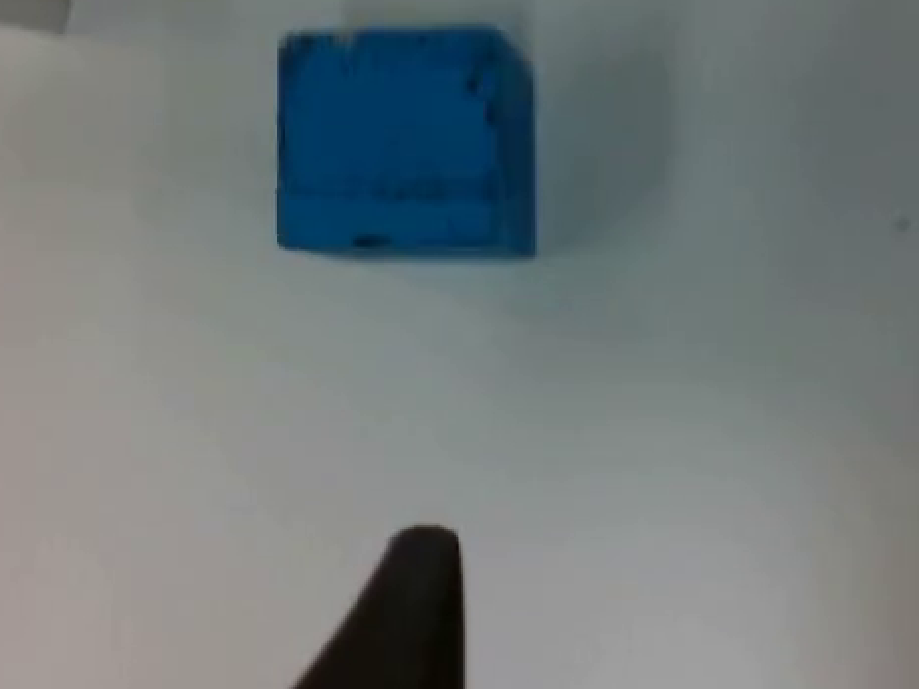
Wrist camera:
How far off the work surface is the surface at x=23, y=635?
0.0 centimeters

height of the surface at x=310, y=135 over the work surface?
5.0 centimeters

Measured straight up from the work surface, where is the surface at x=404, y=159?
5.0 centimeters

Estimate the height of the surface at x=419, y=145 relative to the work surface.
5.0 centimeters

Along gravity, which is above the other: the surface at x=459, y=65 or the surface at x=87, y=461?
The surface at x=459, y=65

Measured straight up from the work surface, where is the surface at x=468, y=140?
5.0 centimeters

